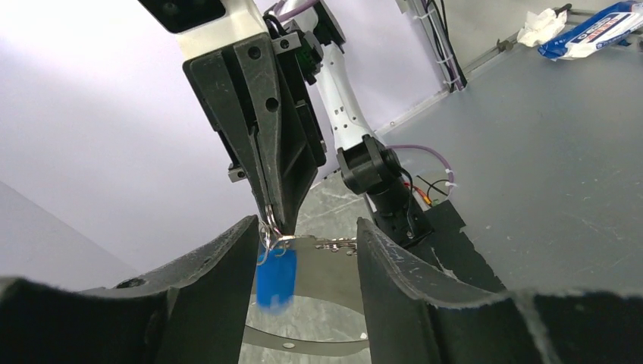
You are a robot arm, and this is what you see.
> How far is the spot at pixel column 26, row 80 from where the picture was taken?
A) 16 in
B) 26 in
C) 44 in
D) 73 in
B
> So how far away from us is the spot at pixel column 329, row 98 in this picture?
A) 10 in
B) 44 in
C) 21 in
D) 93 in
C
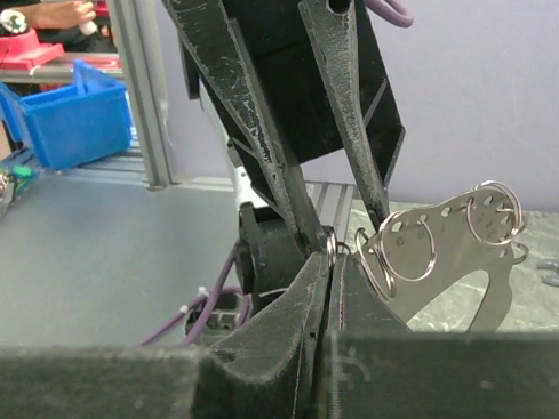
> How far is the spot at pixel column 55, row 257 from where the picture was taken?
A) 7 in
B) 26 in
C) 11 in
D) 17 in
B
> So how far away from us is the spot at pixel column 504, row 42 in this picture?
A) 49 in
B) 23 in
B
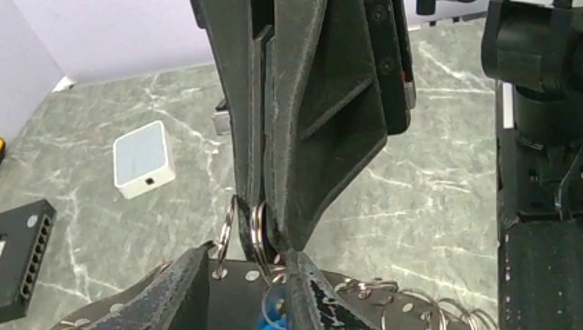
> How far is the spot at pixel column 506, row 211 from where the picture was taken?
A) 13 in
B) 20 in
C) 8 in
B
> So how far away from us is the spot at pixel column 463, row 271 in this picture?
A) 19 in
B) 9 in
A
